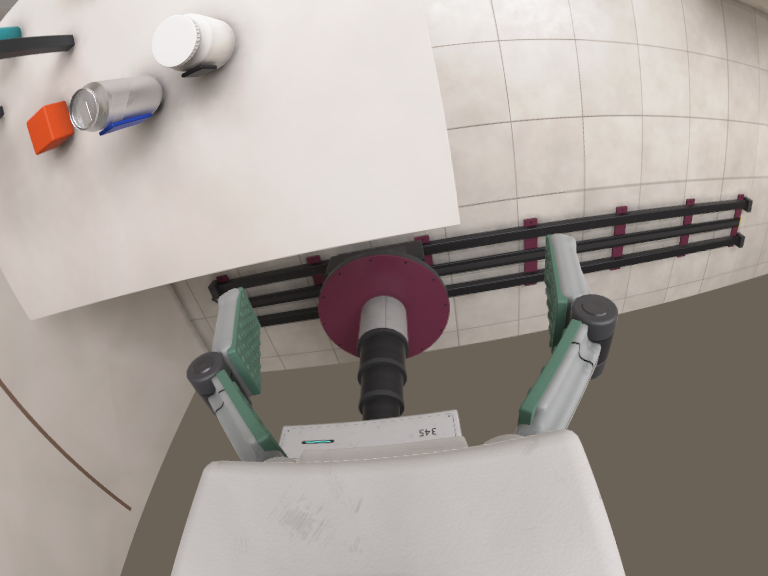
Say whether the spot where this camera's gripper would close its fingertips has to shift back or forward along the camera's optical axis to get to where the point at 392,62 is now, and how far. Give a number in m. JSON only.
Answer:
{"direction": "forward", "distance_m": 0.185}

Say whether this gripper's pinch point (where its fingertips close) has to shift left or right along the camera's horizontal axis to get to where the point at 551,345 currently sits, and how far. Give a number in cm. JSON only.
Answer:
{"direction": "right", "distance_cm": 5.6}

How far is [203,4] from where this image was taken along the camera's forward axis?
29.1 centimetres

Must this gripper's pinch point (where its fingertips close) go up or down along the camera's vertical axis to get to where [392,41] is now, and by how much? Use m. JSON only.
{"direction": "up", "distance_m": 0.271}

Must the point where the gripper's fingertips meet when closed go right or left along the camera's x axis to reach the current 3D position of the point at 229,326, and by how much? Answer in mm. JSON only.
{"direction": "left", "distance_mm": 65}

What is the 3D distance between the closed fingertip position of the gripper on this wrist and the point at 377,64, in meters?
0.310

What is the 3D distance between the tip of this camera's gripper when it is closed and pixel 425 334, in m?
1.174

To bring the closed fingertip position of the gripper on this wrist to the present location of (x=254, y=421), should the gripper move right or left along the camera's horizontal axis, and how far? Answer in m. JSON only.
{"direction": "left", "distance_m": 0.040}

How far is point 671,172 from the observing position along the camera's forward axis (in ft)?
3.814

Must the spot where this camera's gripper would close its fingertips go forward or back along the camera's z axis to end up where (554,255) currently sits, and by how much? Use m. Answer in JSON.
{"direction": "back", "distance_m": 0.030}

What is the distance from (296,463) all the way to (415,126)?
0.394m

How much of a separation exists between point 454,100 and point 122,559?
6.749ft

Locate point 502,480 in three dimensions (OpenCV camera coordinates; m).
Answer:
(0.019, 0.031, 0.050)

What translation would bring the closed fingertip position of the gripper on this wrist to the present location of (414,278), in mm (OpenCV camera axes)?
(97, -29, 1022)

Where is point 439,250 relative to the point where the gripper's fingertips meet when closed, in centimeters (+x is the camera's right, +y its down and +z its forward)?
(21.1, -14.3, 120.9)

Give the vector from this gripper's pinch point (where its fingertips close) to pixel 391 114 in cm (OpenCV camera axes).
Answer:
(0.4, -19.7, 21.8)

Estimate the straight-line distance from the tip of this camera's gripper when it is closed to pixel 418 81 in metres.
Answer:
0.305

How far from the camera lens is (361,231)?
1.500ft

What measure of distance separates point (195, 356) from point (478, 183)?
154.9 centimetres

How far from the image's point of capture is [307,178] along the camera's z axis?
16.49 inches
